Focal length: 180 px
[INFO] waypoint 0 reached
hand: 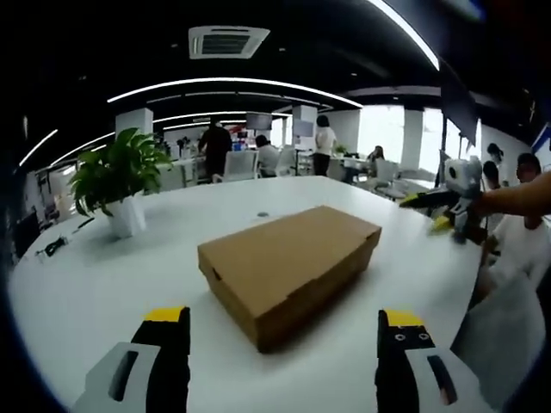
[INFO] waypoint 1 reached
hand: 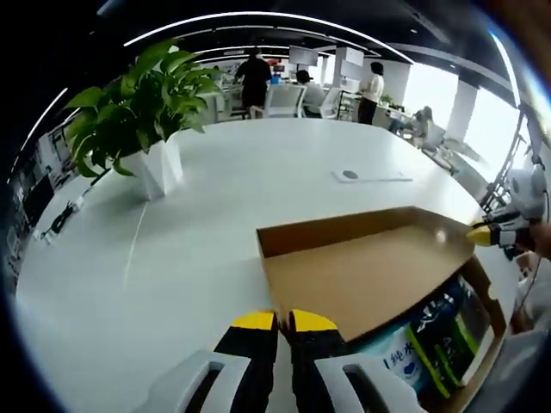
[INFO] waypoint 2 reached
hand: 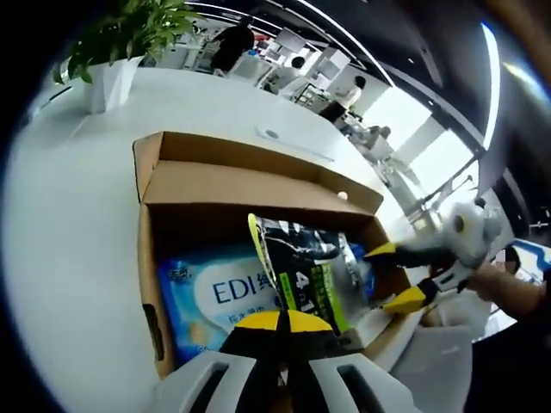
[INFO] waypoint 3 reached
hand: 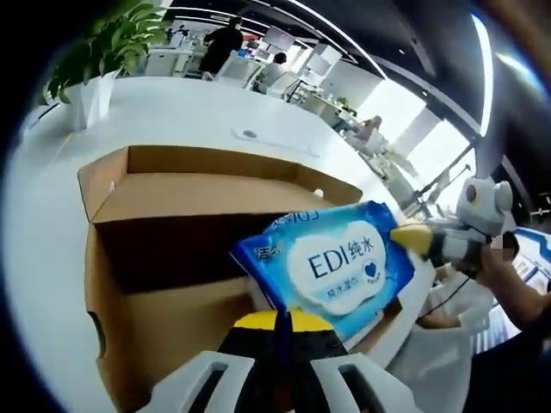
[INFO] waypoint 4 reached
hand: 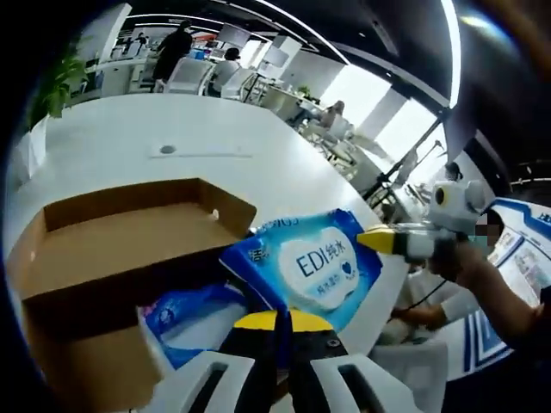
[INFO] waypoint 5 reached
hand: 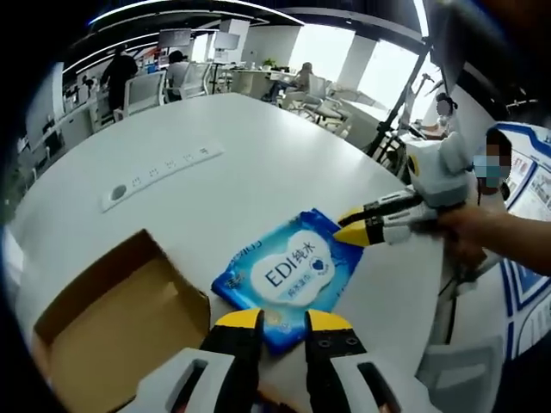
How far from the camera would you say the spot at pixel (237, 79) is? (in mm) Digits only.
2804
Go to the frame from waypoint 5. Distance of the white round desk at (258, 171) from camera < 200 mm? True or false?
False
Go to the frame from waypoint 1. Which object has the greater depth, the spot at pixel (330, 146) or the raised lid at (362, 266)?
spot at pixel (330, 146)
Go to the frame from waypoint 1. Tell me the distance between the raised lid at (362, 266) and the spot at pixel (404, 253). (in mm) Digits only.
75
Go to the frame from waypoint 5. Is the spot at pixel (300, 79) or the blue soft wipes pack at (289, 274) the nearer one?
blue soft wipes pack at (289, 274)
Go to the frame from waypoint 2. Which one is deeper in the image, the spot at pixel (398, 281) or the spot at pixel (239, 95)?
spot at pixel (239, 95)
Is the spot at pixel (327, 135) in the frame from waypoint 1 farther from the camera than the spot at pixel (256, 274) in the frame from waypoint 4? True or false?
True
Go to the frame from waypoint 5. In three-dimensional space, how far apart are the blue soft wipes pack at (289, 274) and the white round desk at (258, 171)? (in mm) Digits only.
236
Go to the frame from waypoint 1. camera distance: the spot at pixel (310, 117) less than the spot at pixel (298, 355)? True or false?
False
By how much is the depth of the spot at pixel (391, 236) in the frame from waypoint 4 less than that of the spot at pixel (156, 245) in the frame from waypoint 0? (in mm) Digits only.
216
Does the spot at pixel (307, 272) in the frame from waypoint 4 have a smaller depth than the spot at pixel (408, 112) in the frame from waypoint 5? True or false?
True
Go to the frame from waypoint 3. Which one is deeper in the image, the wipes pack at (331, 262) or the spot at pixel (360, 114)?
spot at pixel (360, 114)
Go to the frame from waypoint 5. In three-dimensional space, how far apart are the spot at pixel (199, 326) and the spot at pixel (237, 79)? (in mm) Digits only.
4242
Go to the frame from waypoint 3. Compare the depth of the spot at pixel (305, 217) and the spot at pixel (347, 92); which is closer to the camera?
spot at pixel (305, 217)
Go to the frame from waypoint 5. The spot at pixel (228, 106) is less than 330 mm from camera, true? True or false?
False
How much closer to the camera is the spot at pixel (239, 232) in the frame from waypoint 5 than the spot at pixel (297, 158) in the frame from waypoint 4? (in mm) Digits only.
390
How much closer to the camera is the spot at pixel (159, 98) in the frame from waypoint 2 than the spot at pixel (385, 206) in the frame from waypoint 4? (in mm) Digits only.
1744
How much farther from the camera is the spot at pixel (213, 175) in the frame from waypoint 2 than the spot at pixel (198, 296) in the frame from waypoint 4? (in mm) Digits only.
25
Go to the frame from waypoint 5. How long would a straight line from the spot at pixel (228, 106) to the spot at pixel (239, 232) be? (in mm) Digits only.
616
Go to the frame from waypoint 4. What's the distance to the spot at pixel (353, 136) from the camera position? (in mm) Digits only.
3716
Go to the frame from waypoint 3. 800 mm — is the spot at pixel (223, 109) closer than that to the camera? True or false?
True
